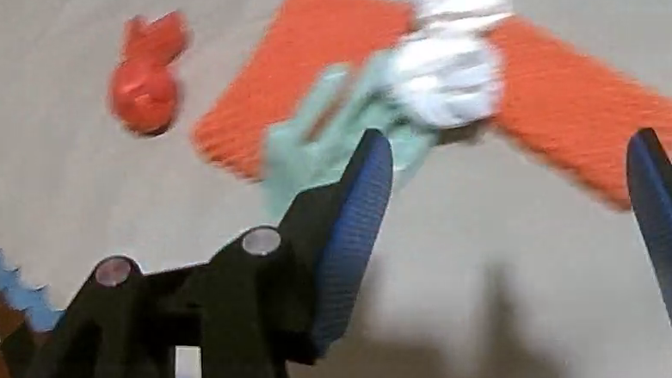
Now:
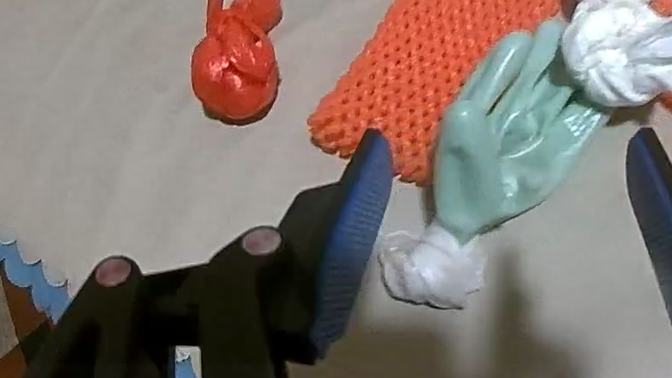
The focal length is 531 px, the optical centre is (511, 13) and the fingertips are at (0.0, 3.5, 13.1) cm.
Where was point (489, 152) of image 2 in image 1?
[305, 168]
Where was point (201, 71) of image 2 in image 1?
[118, 90]
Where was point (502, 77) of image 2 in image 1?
[325, 101]
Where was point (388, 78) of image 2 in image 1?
[255, 99]
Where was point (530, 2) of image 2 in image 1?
[381, 30]
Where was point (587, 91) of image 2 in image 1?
[407, 115]
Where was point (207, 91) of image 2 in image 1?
[121, 109]
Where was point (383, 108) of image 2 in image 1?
[249, 125]
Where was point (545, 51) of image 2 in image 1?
[375, 77]
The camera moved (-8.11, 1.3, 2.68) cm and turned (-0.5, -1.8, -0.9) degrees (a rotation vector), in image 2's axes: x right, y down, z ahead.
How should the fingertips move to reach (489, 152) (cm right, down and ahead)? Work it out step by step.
In image 1: (305, 168)
Lens distortion: too large to triangulate
Depth ≈ 20.3 cm
Right of the camera ≈ -0.9 cm
Down from the camera ≈ 5.5 cm
From the fingertips = (right, down, depth) − fingertips = (-0.9, 5.5, 20.3) − (0.0, 3.5, 13.1) = (-0.9, 2.0, 7.2) cm
Is that point where the fingertips would close? no
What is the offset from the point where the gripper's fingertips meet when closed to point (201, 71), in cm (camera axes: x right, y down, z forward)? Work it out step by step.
In image 1: (118, 90)
Lens distortion: too large to triangulate
Depth ≈ 25.1 cm
Right of the camera ≈ -16.8 cm
Down from the camera ≈ 3.1 cm
From the fingertips = (right, down, depth) − fingertips = (-16.8, 3.1, 25.1) − (0.0, 3.5, 13.1) = (-16.8, -0.4, 12.0) cm
Is that point where the fingertips would close? no
